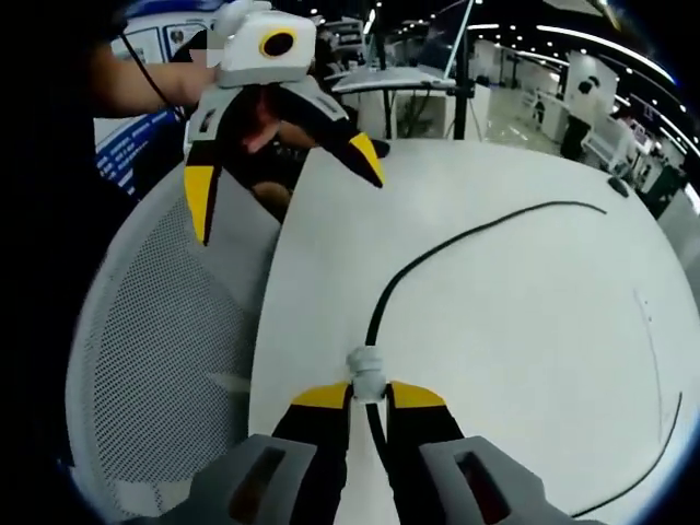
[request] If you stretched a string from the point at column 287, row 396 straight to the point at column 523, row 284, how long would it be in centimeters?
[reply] 28.0 centimeters
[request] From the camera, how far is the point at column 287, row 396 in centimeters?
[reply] 18.3 centimeters
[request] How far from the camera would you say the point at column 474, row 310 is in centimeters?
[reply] 21.5 centimeters
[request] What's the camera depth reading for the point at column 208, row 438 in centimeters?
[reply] 14.7 centimeters
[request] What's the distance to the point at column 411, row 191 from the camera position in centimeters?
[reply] 33.9 centimeters
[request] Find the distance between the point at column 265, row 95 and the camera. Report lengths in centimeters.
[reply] 14.0 centimeters
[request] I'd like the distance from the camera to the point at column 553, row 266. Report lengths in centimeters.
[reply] 23.1 centimeters
